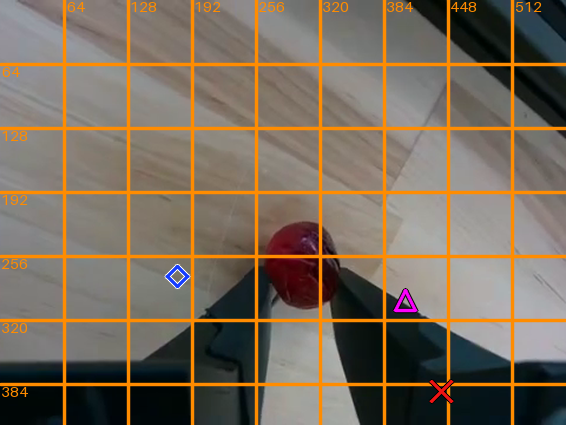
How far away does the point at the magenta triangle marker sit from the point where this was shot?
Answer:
13.1 centimeters
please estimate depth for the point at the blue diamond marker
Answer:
10.2 centimeters
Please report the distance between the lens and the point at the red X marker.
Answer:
5.2 centimeters
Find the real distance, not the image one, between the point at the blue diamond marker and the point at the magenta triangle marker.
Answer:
7.6 centimeters
